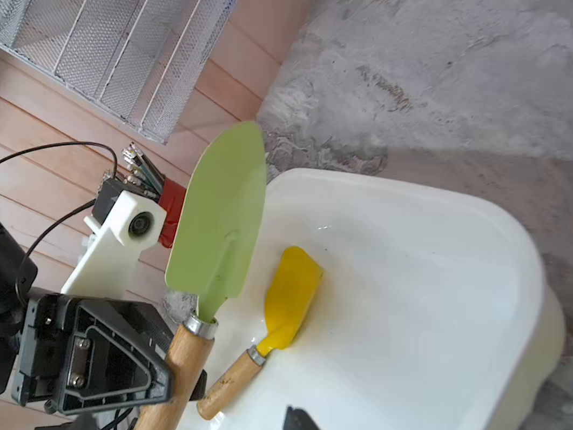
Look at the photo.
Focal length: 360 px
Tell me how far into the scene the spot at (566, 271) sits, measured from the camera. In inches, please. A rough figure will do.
9 inches
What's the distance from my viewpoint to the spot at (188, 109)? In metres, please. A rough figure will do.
0.64 metres
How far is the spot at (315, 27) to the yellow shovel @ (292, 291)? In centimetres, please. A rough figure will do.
43 centimetres
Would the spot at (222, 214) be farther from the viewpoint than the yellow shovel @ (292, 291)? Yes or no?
No
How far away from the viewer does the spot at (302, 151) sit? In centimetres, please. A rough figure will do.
49 centimetres
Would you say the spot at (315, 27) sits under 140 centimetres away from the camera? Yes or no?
Yes
